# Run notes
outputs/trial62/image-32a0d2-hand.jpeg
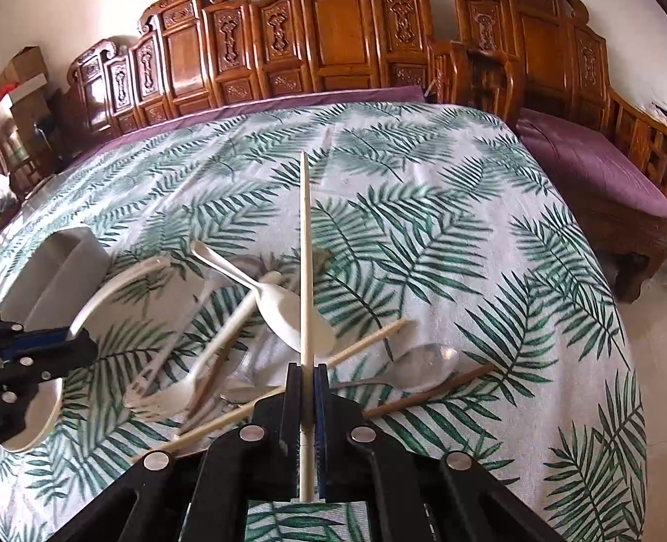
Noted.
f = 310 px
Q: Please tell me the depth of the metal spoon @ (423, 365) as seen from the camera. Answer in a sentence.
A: I'd estimate 0.175 meters.
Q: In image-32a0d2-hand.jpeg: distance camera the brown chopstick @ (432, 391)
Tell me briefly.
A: 0.167 meters or so.
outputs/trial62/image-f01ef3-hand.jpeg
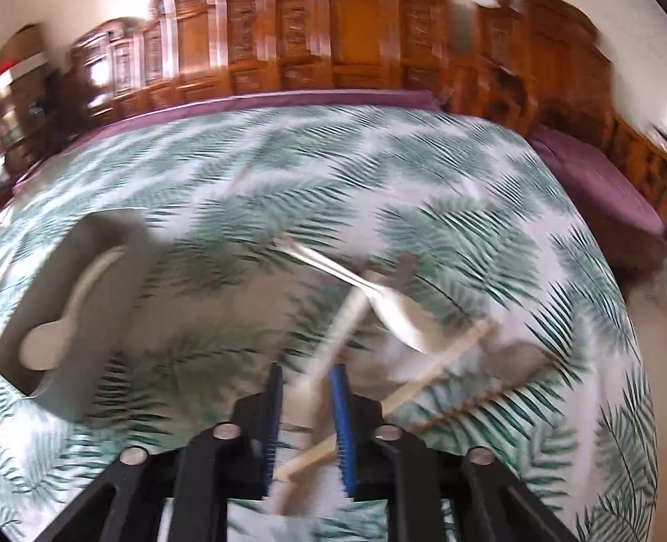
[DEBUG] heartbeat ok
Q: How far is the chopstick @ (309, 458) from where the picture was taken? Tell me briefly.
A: Close to 0.160 meters.
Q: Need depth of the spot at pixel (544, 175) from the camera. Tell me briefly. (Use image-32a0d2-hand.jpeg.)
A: 0.331 meters, roughly.
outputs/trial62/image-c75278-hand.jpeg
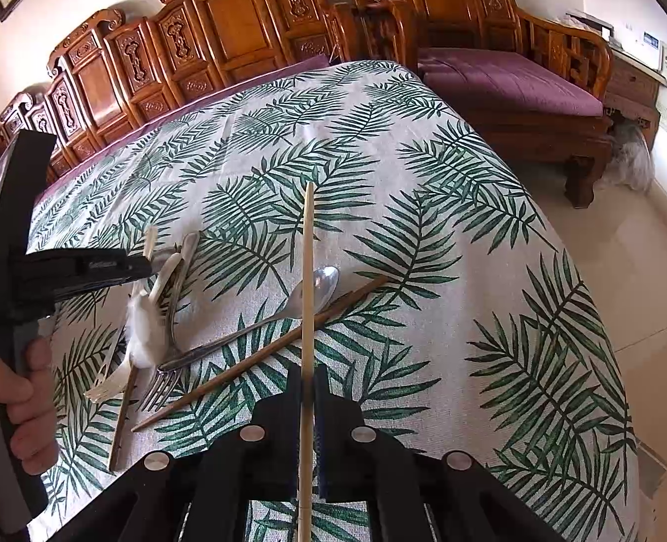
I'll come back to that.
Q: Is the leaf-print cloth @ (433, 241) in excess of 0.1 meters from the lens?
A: yes
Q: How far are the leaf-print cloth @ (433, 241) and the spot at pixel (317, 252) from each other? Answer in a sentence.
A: They're about 0.086 meters apart.
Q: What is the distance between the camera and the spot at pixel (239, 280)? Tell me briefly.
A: Estimated at 0.225 meters.
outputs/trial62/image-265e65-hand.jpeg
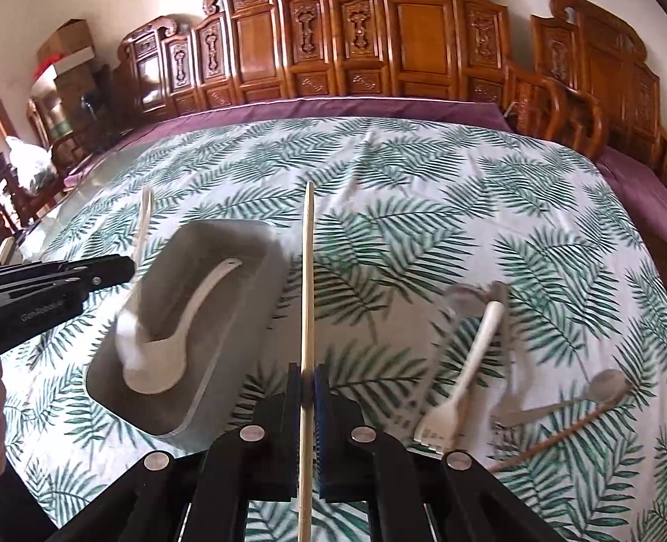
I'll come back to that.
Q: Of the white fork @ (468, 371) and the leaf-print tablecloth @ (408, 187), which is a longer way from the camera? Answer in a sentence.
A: The leaf-print tablecloth is further.
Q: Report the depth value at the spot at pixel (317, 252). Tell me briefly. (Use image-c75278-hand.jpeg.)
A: Depth: 0.226 meters.
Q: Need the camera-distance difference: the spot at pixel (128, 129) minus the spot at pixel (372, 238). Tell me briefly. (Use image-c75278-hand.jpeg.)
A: By about 0.844 meters.
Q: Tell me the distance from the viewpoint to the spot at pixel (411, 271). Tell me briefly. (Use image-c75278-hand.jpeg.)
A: Estimated at 0.201 meters.
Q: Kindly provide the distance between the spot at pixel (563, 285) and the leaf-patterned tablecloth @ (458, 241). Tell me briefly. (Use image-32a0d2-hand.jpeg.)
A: Best guess: 0.106 meters.
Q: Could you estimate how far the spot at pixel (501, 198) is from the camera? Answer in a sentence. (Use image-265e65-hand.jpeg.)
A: The spot at pixel (501, 198) sits about 0.366 meters away.
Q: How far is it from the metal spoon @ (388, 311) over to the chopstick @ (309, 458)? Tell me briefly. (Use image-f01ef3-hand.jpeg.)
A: 0.111 meters
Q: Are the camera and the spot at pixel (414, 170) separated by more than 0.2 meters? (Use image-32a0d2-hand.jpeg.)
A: yes
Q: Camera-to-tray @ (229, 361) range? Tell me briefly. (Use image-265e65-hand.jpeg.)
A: Approximately 0.204 meters.
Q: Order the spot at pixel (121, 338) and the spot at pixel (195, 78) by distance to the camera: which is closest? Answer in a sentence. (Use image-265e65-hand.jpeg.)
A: That's the spot at pixel (121, 338).
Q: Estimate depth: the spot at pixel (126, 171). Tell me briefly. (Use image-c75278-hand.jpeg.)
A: Estimated at 0.442 meters.
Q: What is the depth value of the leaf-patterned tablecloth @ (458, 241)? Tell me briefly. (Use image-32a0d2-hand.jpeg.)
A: Around 0.252 meters.
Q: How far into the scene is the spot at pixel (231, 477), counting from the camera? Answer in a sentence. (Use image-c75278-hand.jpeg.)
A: The camera is 0.057 meters from the spot at pixel (231, 477).
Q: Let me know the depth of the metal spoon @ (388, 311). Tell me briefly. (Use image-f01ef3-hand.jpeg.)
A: Approximately 0.210 meters.
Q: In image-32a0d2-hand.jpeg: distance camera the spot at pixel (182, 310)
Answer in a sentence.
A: The depth is 0.228 meters.
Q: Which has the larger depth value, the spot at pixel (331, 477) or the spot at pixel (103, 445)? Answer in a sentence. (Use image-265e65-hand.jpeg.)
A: I think the spot at pixel (103, 445).
